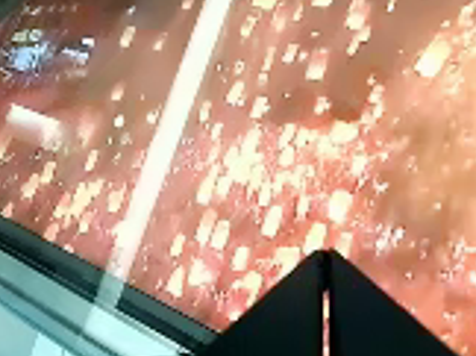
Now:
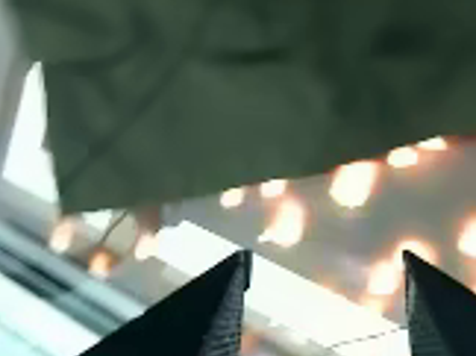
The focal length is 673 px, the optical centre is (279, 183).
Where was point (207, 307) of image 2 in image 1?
on the gripper
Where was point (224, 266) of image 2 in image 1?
on the gripper
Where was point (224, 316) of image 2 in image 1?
on the gripper
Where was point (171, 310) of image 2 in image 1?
on the gripper
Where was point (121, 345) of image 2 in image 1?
on the gripper
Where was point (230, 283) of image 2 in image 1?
on the gripper
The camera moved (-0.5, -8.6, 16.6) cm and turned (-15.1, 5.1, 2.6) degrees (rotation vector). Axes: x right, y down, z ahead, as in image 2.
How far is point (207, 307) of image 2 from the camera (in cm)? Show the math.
Same point in image 1: it moves with the camera, so can't triangulate
Estimated depth: about 13.2 cm
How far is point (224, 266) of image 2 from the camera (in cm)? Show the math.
Same point in image 1: it moves with the camera, so can't triangulate
Estimated depth: about 15.6 cm
